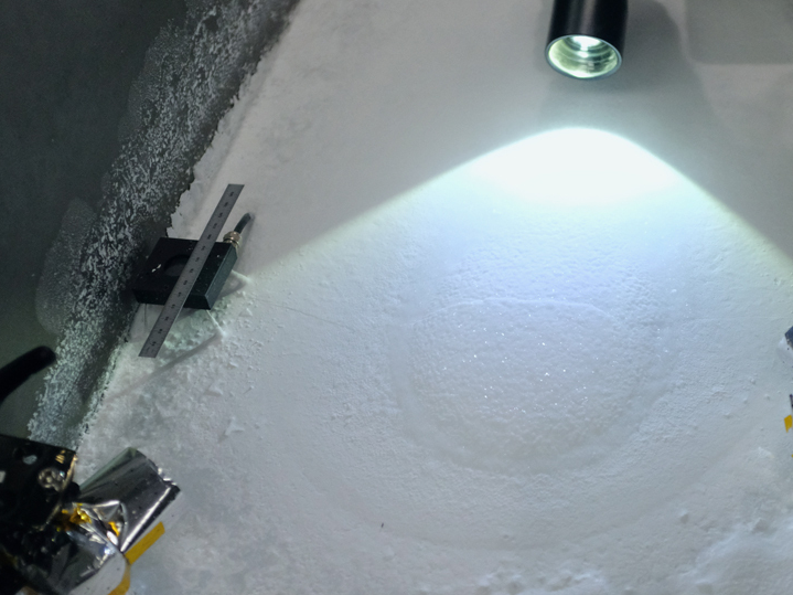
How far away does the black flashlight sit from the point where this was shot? ~92.8 cm.
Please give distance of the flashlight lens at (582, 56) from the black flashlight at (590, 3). ~4.7 cm.
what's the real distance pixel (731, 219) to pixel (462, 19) ~28.2 cm.
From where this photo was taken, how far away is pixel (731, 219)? ~87.3 cm.
